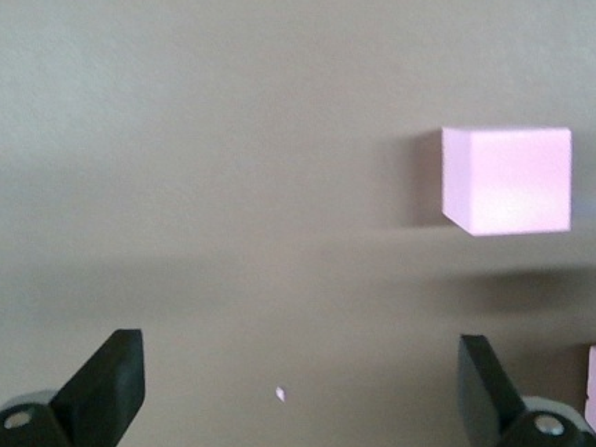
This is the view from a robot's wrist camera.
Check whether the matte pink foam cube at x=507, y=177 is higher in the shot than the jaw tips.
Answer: yes
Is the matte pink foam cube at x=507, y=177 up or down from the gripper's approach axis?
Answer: up
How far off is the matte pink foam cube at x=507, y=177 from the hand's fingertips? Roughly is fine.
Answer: ~19 cm
